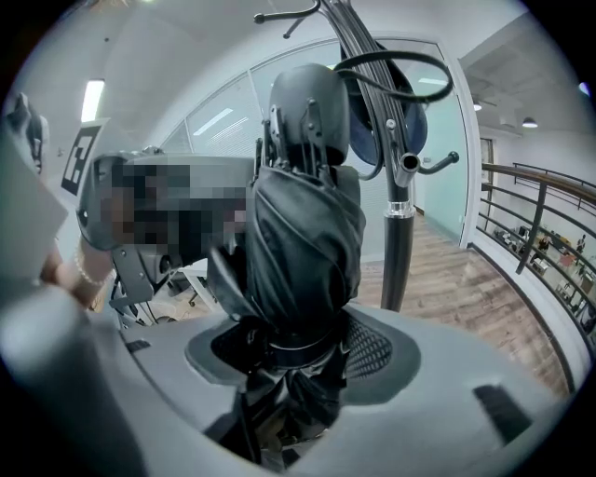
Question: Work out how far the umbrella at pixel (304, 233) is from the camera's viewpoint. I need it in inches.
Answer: 2.7

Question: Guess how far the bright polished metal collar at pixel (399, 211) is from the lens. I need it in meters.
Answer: 0.185

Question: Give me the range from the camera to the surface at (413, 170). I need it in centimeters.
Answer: 7.4

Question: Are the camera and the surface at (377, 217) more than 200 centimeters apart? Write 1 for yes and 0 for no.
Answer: 0

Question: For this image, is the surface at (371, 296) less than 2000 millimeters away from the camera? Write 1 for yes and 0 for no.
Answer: 1

